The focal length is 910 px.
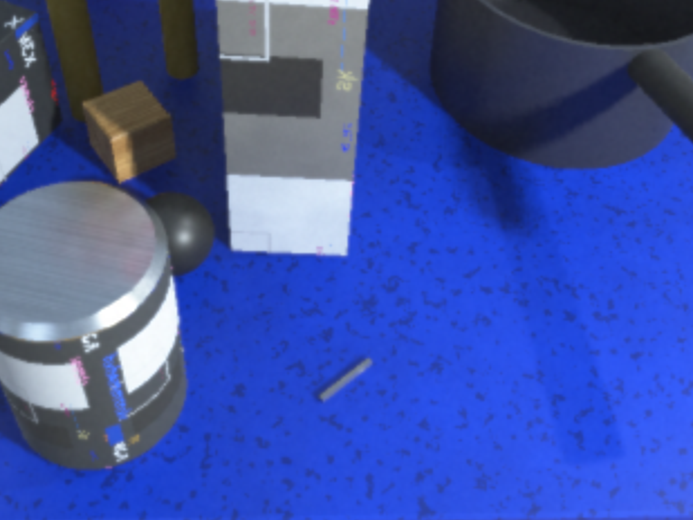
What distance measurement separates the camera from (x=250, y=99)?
399 mm

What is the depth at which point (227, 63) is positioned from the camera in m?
0.382

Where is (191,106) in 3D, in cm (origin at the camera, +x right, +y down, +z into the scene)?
(-9.4, -9.3, 55.0)

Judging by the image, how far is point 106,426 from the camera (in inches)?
14.97

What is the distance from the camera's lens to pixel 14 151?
1.652ft

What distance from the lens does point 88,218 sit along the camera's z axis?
354mm

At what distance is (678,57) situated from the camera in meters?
0.474

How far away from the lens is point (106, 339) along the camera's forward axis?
336 millimetres

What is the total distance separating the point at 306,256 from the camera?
486mm

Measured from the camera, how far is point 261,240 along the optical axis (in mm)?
479
